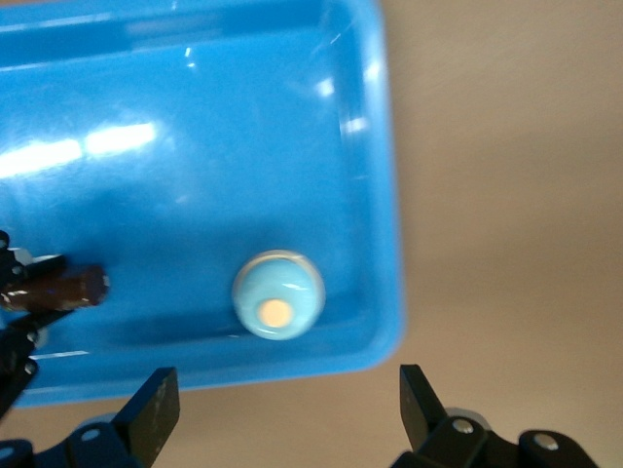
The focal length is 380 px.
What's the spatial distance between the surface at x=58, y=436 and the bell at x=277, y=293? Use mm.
About 245 millimeters.
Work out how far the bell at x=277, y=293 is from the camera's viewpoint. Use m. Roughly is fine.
The depth is 0.25 meters.
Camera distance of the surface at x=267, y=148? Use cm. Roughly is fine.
Somewhere near 27 centimeters.
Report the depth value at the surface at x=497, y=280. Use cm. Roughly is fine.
About 29 centimeters from the camera.
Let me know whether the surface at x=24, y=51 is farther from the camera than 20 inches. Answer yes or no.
no
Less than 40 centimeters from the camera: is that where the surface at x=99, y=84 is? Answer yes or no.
yes
